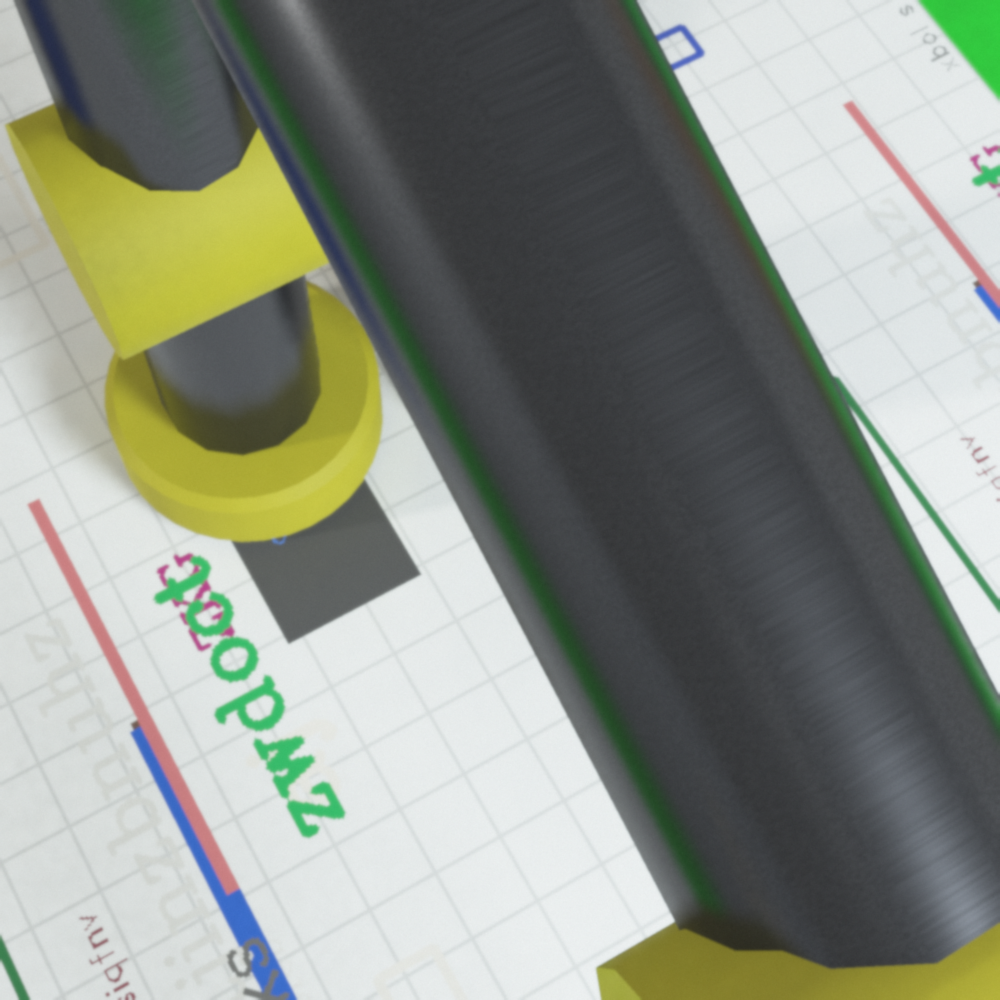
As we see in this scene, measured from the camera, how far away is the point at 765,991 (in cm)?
25.5

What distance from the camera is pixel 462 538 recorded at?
69.9 centimetres

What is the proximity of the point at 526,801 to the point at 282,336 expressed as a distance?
0.186 metres

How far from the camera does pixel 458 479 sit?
27.1 cm

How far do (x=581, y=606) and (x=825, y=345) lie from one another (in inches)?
19.44

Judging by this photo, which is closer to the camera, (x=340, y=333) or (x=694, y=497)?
(x=694, y=497)

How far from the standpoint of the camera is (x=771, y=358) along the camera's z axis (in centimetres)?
26.0

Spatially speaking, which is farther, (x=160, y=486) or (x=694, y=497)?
(x=160, y=486)

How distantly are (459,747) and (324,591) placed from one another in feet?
0.258

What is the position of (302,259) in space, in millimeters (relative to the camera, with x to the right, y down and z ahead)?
(-60, -73, 558)

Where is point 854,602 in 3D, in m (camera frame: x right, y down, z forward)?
(0.049, 0.014, 0.255)

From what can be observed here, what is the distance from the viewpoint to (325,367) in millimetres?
688

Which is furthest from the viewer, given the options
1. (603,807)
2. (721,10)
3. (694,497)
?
(721,10)

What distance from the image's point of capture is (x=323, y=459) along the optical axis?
67.3 cm

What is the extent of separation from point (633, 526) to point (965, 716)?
0.055 metres

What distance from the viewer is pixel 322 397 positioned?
683 mm

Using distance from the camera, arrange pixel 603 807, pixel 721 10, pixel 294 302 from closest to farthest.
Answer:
pixel 294 302 < pixel 603 807 < pixel 721 10

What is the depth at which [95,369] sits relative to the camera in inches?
28.58

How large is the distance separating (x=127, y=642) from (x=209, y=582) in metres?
0.037

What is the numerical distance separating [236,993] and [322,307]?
0.825 ft

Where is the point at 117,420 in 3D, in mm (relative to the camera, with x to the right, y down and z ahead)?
(-140, -29, 678)

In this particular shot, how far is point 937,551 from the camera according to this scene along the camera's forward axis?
699 millimetres
